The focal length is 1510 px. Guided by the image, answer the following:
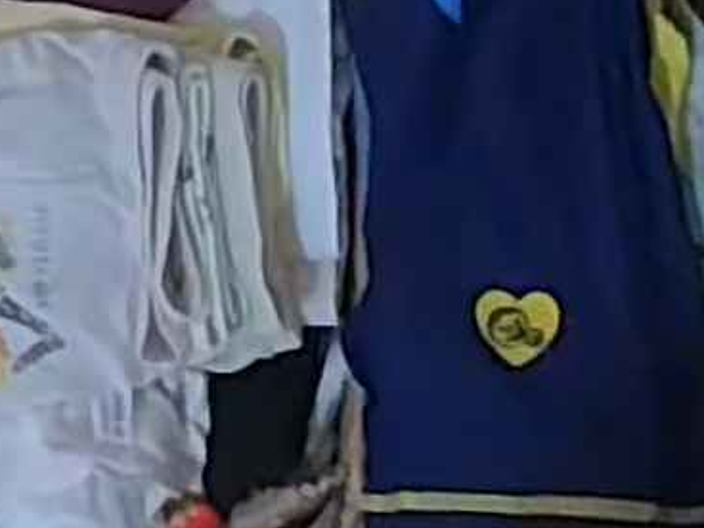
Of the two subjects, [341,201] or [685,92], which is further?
[341,201]

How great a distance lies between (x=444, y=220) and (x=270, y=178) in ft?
0.228

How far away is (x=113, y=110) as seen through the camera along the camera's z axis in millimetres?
592

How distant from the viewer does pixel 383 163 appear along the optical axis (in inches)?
23.24

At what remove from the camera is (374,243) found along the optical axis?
0.596m

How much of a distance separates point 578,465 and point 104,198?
209mm

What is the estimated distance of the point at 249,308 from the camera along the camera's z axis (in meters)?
0.592

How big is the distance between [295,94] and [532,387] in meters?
0.144

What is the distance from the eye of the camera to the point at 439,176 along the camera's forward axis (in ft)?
1.905

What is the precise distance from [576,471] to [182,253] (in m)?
0.168

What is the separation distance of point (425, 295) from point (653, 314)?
0.084m

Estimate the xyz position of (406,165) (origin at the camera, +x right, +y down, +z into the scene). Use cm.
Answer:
(2.0, -3.8, 58.5)

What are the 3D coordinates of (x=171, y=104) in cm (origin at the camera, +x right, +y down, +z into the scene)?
(-6.8, -6.1, 57.1)

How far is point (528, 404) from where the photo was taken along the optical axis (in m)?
0.577

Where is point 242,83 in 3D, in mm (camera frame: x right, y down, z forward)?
(-42, -69, 576)

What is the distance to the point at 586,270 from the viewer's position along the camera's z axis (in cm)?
56.3

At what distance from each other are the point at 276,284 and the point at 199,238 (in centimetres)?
3.7

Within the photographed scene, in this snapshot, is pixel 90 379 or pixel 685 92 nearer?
pixel 685 92

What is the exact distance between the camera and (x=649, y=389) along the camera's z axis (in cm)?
55.8

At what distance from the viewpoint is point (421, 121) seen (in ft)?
1.901
